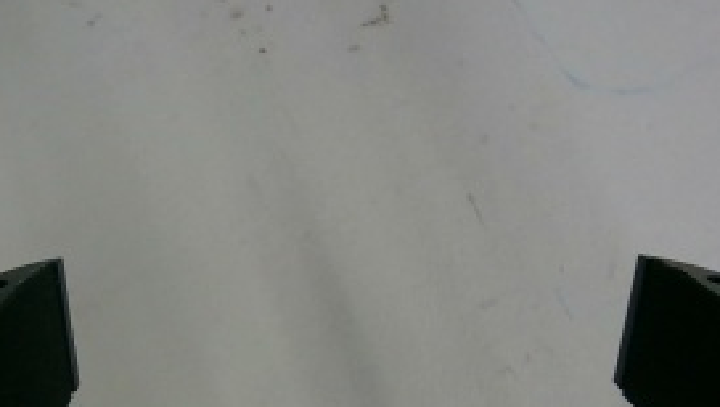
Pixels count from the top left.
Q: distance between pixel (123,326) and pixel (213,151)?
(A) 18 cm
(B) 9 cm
B
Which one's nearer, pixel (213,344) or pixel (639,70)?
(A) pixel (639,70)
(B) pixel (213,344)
B
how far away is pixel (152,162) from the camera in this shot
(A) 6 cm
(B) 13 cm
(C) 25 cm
C
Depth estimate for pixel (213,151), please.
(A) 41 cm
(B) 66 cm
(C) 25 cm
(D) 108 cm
C
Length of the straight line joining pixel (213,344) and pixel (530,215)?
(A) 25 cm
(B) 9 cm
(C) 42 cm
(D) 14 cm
D
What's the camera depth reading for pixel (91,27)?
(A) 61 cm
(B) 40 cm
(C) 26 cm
C
